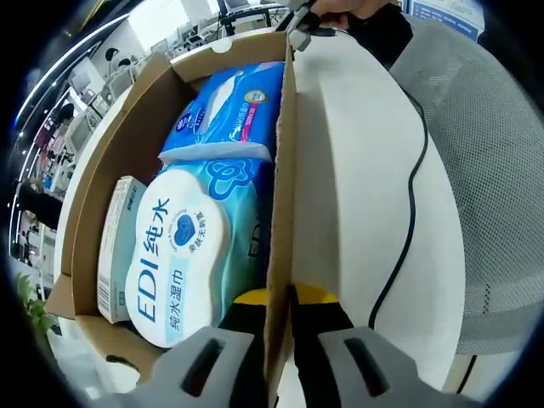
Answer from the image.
What's the distance from my viewpoint to the blue soft pack at (x=234, y=106)? Roughly is fine.
The camera is 11cm from the blue soft pack at (x=234, y=106).
What's the z-distance of the white round table at (x=358, y=171) from the camera? Roughly is fine.
I'd estimate 14cm.
What is the distance between the camera and the spot at pixel (x=383, y=76)? Roughly is fine.
Depth: 20cm.
